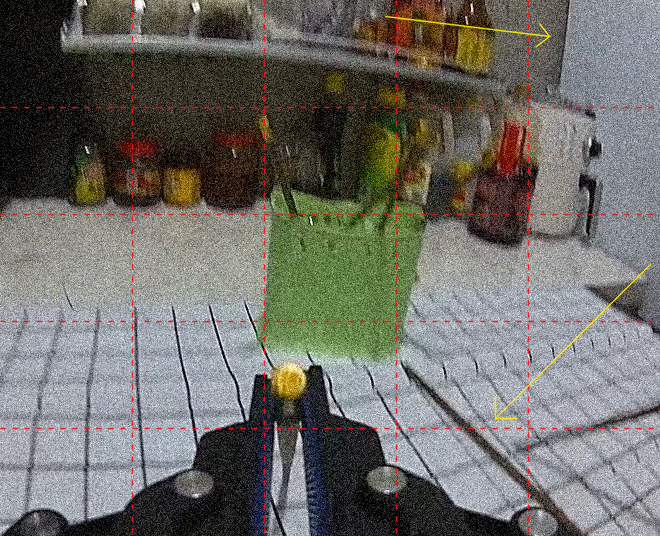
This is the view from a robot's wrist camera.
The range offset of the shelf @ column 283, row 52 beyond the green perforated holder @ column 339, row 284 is 0.263 meters.
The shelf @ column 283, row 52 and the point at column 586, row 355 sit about 0.598 meters from each other.
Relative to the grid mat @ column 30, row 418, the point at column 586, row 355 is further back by 0.221 meters.
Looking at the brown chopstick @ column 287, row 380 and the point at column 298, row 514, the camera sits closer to the brown chopstick @ column 287, row 380.
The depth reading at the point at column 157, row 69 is 0.754 meters.
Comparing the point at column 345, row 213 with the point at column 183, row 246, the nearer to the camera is the point at column 345, row 213.
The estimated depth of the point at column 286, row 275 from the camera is 0.427 meters.
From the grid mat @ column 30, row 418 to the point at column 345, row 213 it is 0.343 meters.
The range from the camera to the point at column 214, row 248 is 0.667 meters.
